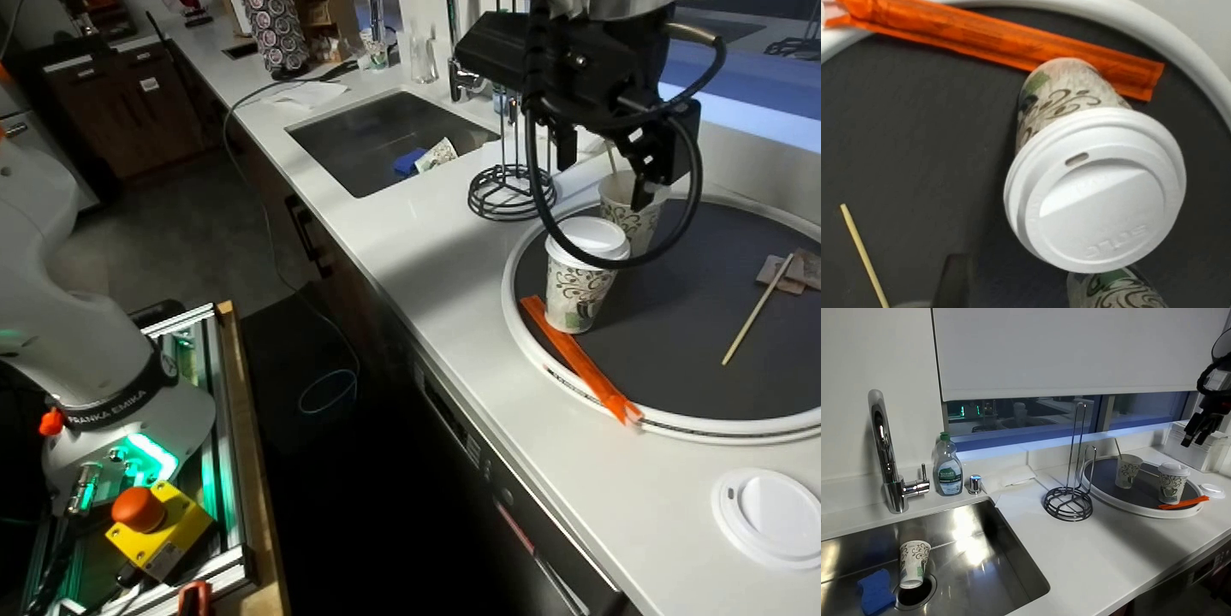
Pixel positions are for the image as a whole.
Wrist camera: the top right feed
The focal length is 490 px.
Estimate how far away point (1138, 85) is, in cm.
33.0
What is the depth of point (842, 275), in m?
0.396
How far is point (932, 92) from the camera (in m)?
0.331
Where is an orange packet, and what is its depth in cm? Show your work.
Position in the image: (986, 39)
Opposite edges: (826, 2), (1158, 79)
Size in the image = √((1158 - 826)² + (79 - 2)²) = 341 px
Real size ≈ 21.9 cm
Distance = focal length × real size / size in the image = 490 × 21.9 / 341 = 31.5 cm
